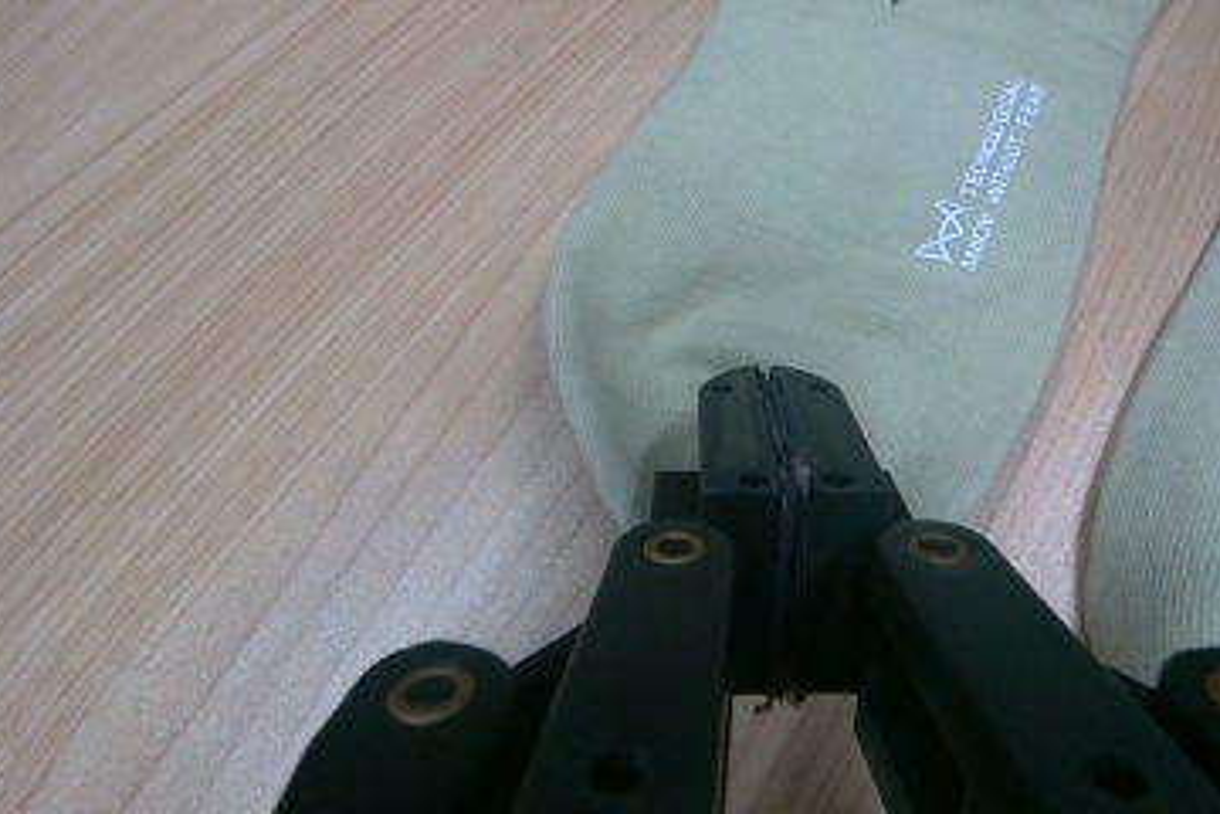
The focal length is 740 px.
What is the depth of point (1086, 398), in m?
0.115
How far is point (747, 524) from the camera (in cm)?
7.5
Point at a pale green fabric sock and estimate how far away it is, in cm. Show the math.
Location: (831, 222)
Endpoints: (560, 261), (1079, 261)
Apparent size = 1079 - 560 = 519 px
Real size ≈ 8.6 cm
Distance = focal length · real size / apparent size = 740 · 8.6 / 519 = 12.3 cm
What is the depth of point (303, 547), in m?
0.115
